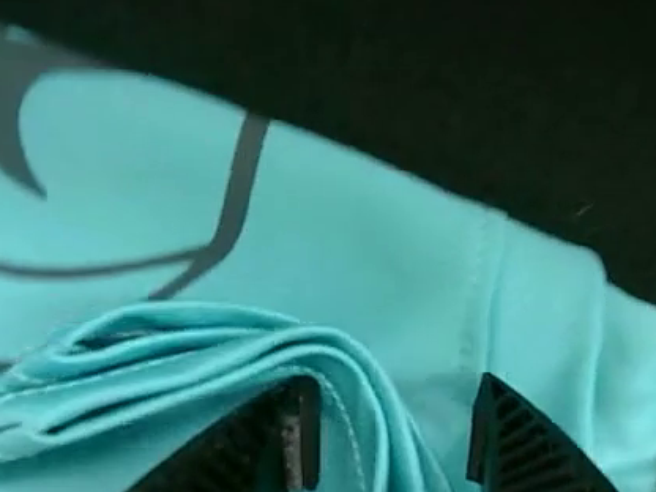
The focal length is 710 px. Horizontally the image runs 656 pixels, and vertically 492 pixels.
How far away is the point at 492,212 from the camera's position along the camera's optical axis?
0.15m

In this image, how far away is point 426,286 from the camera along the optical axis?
143mm

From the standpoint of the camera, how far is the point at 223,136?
0.15 metres

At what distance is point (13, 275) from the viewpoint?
0.14 meters

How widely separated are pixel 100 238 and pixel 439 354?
0.07 meters

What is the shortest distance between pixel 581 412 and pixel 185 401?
0.07m

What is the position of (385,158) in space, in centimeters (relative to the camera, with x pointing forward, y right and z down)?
(15.3, 1.2, -1.9)

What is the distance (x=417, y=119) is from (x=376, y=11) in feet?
0.08

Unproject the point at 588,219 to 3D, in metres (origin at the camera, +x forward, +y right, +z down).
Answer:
(0.154, 0.056, -0.006)

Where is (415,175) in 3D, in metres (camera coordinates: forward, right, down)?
(0.153, 0.019, -0.015)

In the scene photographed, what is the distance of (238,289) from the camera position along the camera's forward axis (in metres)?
0.14

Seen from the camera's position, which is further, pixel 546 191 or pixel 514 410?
pixel 546 191

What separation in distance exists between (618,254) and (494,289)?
0.108 ft

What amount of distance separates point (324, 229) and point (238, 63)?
0.04m

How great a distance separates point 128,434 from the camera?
0.13m

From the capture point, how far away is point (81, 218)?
14.5 cm

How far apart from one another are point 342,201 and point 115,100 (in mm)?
51

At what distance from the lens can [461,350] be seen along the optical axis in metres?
0.14

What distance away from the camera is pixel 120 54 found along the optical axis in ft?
0.50
